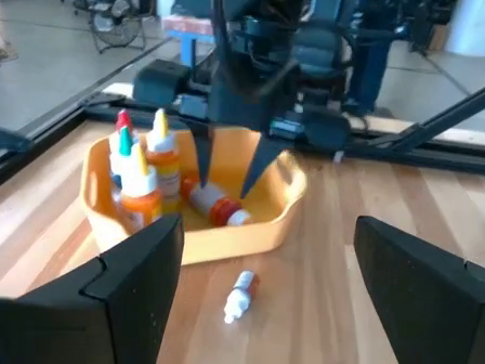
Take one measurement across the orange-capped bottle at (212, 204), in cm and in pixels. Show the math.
Actual span ≈ 3.2 cm
Opposite edges: (205, 215), (222, 191)
Span in the image = sqrt((222 - 205)^2 + (215 - 191)^2) = 29 px
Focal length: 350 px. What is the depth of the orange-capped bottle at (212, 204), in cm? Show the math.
Distance = focal length * actual span / span in the image = 350 * 3.2 / 29 = 38.6 cm
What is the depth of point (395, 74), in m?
3.820
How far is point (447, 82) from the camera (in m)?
3.718
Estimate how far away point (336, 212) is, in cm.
42.8
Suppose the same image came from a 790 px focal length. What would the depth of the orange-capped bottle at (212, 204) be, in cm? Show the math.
Distance = focal length * actual span / span in the image = 790 * 3.2 / 29 = 87.2 cm
